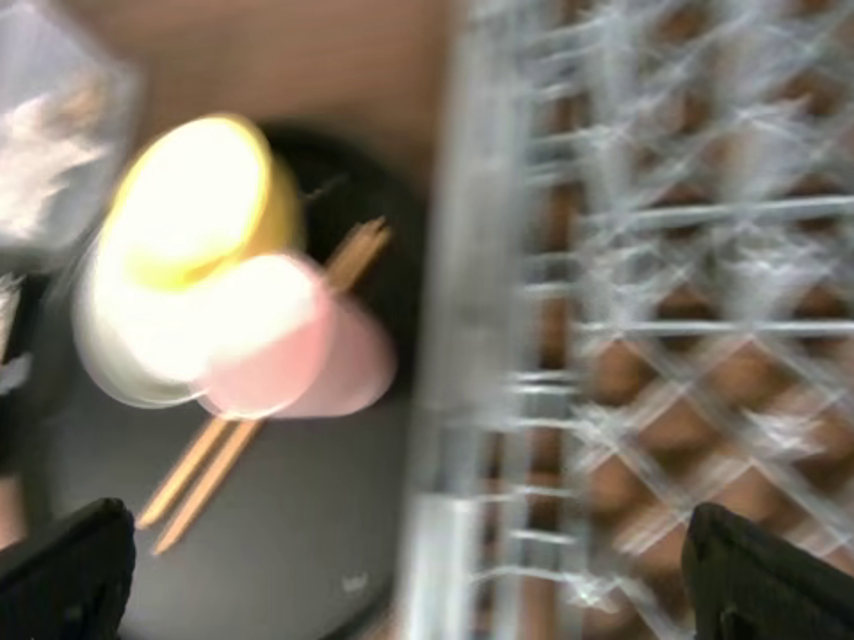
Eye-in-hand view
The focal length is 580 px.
The lateral move that lines the hand up with the dishwasher rack near (708,184) is 141 millimeters to the right.
Ignoring sideways offset, the dishwasher rack near (708,184) is ahead of the fingertips along the approach axis by 201 millimeters.
